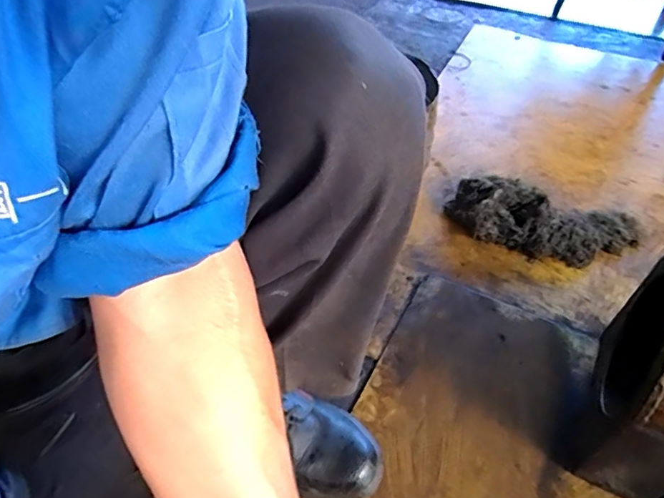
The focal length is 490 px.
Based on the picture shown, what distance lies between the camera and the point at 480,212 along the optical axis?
0.832m

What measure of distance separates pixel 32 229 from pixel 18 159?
0.115 feet

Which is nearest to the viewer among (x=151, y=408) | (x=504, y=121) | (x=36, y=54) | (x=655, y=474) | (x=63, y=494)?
(x=36, y=54)

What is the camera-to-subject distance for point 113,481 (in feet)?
2.078

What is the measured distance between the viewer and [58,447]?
0.619 metres

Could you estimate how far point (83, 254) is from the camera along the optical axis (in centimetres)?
23.7

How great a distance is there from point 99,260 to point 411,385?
1.646 feet

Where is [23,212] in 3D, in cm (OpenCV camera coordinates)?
(-12.7, -1.5, 20.7)

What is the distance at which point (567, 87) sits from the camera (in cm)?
117.3

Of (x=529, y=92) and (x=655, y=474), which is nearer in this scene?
(x=655, y=474)

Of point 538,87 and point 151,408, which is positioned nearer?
point 151,408

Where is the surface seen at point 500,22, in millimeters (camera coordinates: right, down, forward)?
(472, -631, 1384)

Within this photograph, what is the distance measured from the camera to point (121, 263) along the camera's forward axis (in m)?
0.240

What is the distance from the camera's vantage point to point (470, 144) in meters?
0.988

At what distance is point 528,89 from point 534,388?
0.786 metres

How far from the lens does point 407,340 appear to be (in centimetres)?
69.9

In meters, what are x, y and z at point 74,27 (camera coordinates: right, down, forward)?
(-0.093, -0.080, 0.184)

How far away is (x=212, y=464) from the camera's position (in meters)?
0.261

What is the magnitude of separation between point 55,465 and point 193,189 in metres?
0.537

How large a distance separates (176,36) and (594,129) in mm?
1044

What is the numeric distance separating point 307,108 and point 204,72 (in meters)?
0.051

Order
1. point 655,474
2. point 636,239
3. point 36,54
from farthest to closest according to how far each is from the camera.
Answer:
point 636,239 > point 655,474 > point 36,54

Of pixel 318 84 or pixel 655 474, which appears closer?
pixel 318 84
